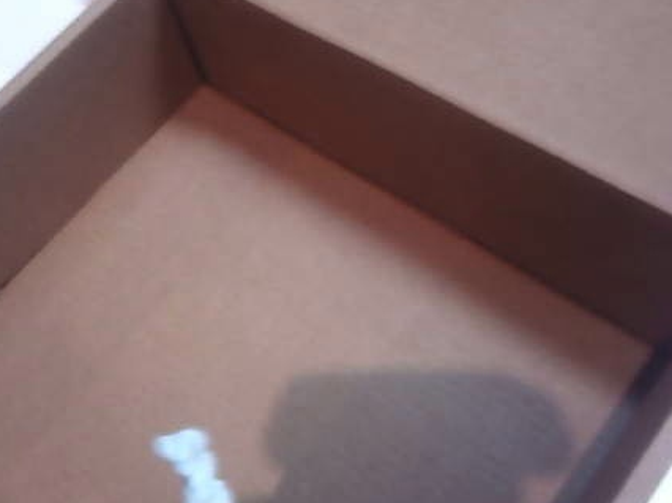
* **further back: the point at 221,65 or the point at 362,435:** point at 221,65
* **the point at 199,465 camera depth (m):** 0.216
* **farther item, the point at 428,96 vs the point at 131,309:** point at 131,309
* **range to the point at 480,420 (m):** 0.216
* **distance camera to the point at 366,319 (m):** 0.233
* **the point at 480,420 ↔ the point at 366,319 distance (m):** 0.046
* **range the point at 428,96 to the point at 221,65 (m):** 0.097
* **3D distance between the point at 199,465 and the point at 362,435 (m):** 0.050
